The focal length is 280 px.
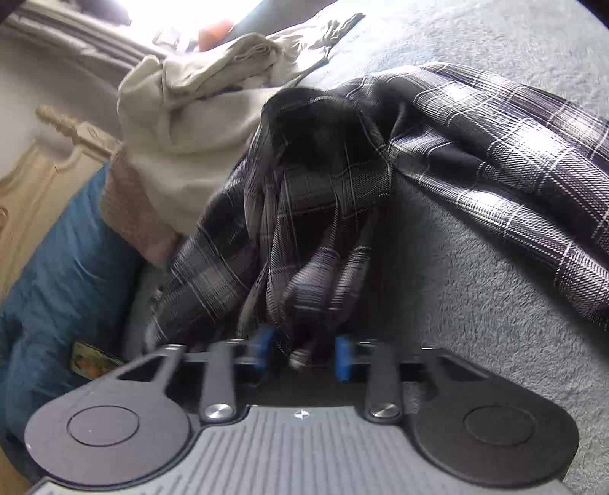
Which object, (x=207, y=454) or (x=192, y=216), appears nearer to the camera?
(x=207, y=454)

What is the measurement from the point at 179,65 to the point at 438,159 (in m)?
0.56

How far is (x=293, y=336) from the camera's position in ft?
0.41

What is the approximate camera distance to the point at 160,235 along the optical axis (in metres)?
0.47

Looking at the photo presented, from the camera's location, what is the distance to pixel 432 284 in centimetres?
13.9

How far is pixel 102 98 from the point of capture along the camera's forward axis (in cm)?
110.4

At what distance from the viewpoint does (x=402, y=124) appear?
17.1 centimetres

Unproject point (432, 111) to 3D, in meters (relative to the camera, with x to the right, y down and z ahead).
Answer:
(0.079, -0.090, 0.142)

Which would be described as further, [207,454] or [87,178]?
[87,178]

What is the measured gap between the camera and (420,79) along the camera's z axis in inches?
6.11

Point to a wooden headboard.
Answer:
(42,167)

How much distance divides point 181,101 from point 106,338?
49.4cm

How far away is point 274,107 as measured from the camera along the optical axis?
0.441 feet

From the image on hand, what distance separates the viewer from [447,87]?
0.458 ft

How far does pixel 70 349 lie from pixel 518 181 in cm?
70.0

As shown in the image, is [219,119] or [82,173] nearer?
[219,119]

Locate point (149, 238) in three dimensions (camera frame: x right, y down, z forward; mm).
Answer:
(-301, -43, 500)

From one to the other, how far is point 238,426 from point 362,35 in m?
0.46
